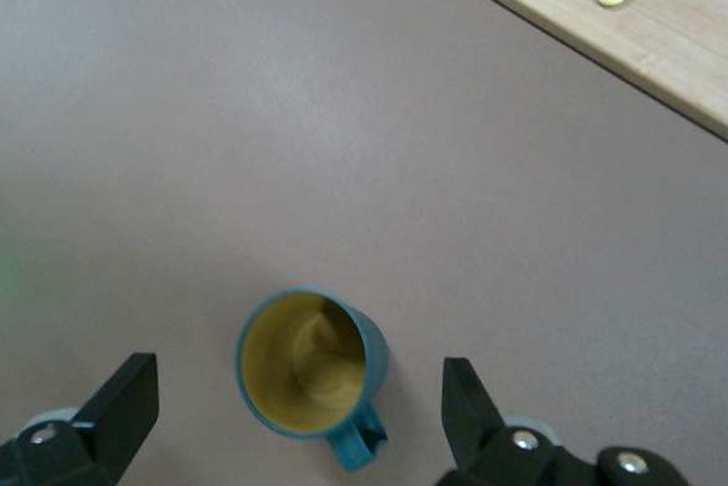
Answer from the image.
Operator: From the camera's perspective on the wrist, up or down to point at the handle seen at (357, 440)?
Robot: The answer is down.
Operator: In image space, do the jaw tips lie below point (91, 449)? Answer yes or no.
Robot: No.
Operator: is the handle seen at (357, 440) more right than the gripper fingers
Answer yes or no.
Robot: yes
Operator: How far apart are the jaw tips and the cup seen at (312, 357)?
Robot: Roughly 21 cm.
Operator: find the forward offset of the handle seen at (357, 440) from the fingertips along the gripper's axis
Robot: 10 cm.
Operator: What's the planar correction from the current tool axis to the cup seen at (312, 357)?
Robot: The gripper should go 1 cm to the left and 8 cm down.
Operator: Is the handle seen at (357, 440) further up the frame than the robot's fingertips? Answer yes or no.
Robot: No.
